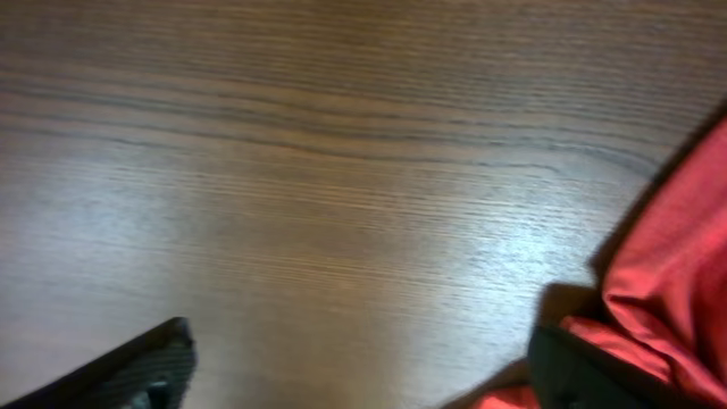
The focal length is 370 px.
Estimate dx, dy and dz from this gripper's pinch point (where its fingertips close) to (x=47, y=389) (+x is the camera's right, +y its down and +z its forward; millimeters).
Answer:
(-50, -5, -36)

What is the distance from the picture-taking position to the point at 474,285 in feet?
0.681

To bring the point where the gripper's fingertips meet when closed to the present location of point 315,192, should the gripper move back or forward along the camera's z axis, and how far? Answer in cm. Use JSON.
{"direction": "forward", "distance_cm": 9.3}

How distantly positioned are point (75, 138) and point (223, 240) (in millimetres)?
90

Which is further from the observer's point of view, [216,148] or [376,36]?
[216,148]

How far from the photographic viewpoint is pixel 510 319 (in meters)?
0.218

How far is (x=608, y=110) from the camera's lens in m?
0.153

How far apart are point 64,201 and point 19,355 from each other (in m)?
0.181

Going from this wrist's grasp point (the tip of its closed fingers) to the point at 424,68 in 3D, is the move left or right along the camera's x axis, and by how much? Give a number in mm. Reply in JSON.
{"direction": "right", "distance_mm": 27}

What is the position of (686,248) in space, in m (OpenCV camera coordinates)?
(0.150, 0.021, 0.167)

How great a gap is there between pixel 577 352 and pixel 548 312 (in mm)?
155

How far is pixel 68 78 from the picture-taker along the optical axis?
17.2 centimetres

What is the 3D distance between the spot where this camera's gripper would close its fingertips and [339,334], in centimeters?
15.4

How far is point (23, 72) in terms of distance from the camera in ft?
0.566

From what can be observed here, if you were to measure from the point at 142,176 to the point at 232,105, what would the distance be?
69mm

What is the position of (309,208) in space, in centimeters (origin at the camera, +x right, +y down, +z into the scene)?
(-2.6, 0.3, 19.3)

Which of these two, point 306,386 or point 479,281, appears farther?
point 306,386

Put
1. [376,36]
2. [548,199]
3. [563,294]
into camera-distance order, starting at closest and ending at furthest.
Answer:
[376,36], [548,199], [563,294]

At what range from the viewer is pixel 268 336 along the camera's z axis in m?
0.249

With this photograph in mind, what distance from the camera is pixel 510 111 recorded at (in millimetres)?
158

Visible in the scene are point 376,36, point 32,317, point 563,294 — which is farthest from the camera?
point 32,317

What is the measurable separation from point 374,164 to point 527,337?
14.7 cm

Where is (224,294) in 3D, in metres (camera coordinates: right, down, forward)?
(-0.086, 0.058, 0.233)

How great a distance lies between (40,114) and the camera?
0.183 meters

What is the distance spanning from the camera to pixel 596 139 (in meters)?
0.160

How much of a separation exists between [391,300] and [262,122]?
0.409 ft

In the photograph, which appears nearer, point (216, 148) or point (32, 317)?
point (216, 148)
